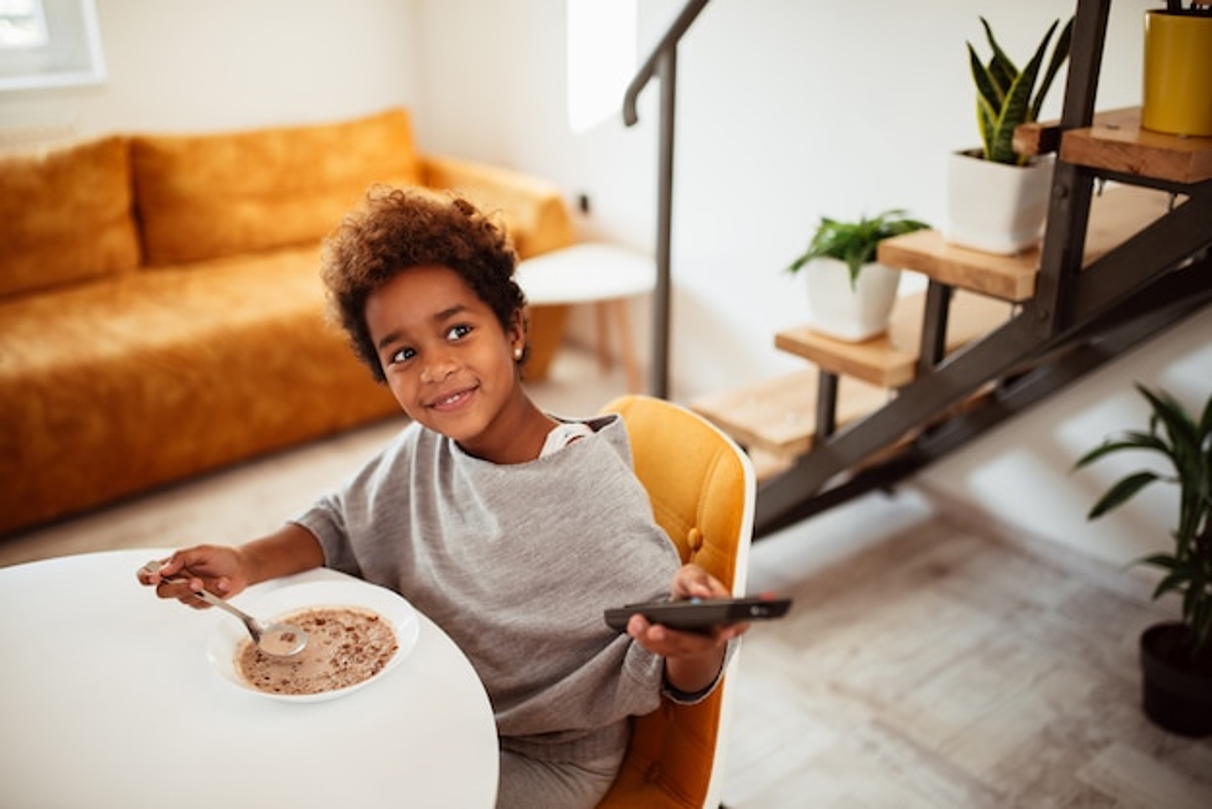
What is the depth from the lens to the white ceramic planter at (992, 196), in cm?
178.9
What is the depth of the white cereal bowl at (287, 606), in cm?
121.1
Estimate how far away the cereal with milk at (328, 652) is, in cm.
113.4
